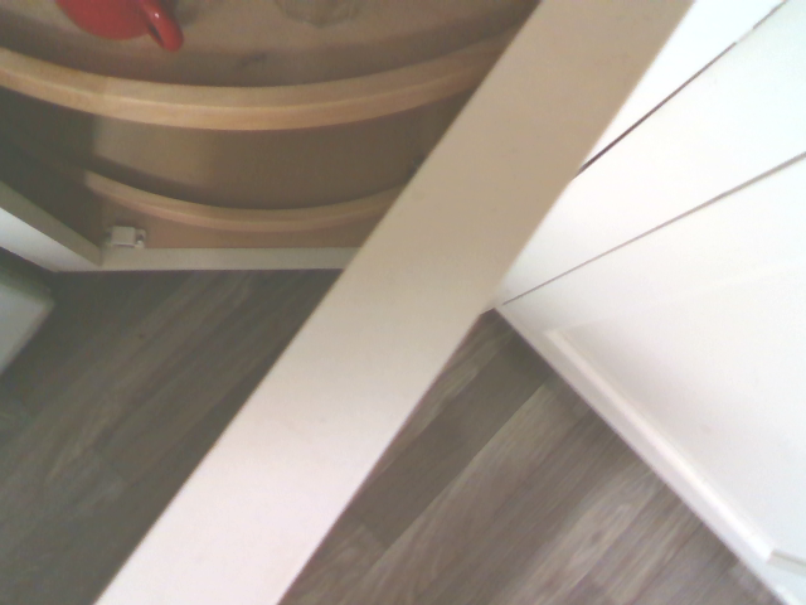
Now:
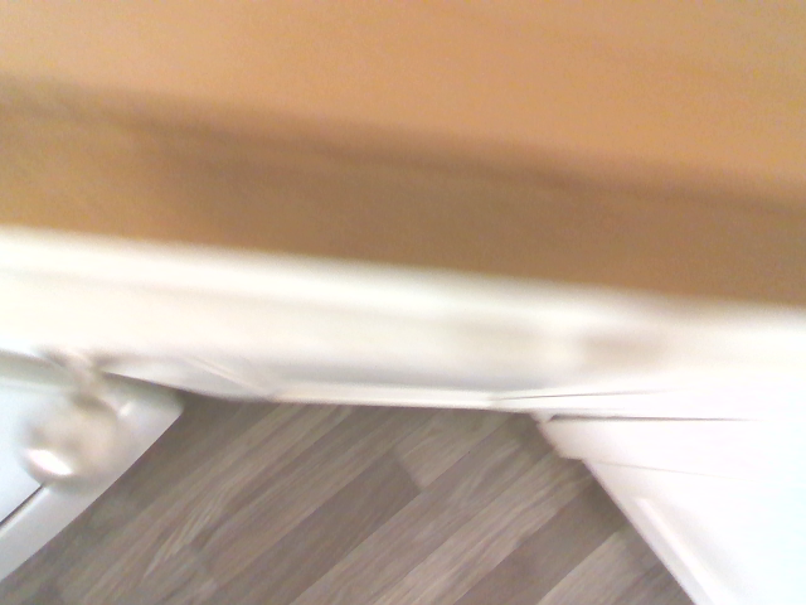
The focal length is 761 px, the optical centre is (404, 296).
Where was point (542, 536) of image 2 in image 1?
[465, 397]
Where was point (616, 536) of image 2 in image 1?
[543, 388]
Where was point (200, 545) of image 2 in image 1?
[103, 446]
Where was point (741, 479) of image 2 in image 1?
[608, 249]
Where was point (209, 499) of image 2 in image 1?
[107, 398]
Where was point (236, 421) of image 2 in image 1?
[125, 315]
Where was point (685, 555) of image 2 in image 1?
[601, 383]
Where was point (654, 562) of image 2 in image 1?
[585, 410]
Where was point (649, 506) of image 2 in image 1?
[557, 337]
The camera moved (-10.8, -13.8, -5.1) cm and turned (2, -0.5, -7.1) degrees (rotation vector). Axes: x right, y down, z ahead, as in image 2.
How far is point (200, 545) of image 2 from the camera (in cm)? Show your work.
In image 1: (103, 446)
Lens distortion: small
Corrected for the turn = (103, 446) rotated by (-2, 0.5, 7.1) degrees = (91, 435)
Shift in y = 435 - 545 = -110 px
Pixels from centre = 435 - 296 = 139 px
Depth = (focal length · move down - pixels from centre · move ahead) / shift = (761 · (-13.8) - 139 · (-5.1)) / (-110) = (-10501.8 - (-708.9)) / (-110) = -9792.9 / (-110) = 89.0 cm
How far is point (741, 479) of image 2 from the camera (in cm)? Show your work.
In image 1: (608, 249)
Lens distortion: small
Corrected for the turn = (608, 249) rotated by (-2, 0.5, 7.1) degrees = (618, 301)
Shift in y = 301 - 479 = -178 px
Pixels from centre = 301 - 296 = 5 px
Depth = (focal length · move down - pixels from centre · move ahead) / shift = (761 · (-13.8) - 5 · (-5.1)) / (-178) = (-10501.8 - (-25.5)) / (-178) = -10476.3 / (-178) = 58.9 cm
